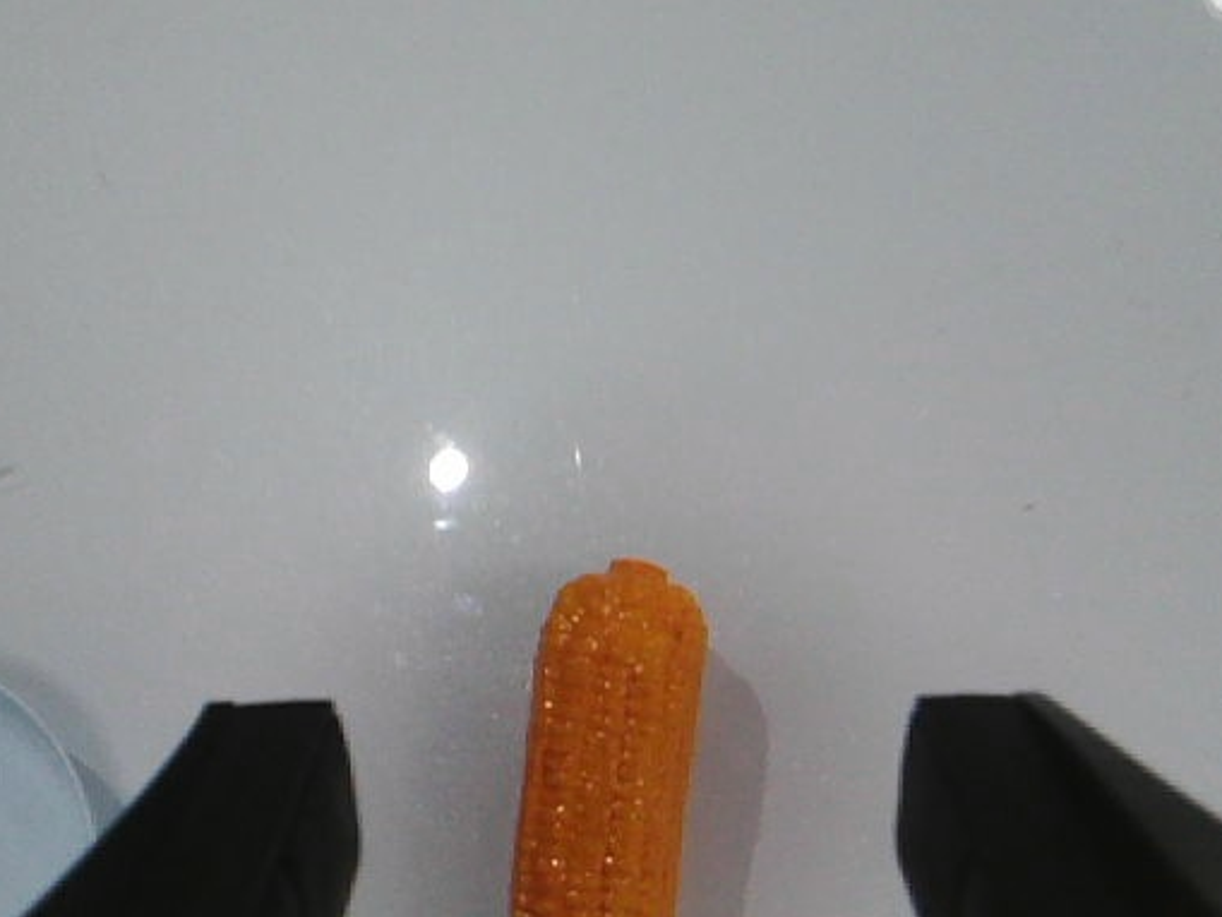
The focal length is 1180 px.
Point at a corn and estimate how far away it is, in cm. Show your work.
Location: (623, 639)
Edge pixels: (523, 808), (680, 827)
Apparent span = √((680 − 523)² + (827 − 808)²) = 158 px
Real span ≈ 4.1 cm
Distance = focal length × real span ÷ apparent span = 1180 × 4.1 ÷ 158 = 30.6 cm
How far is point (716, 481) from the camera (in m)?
0.379
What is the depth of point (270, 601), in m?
0.386
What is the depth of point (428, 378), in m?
0.416
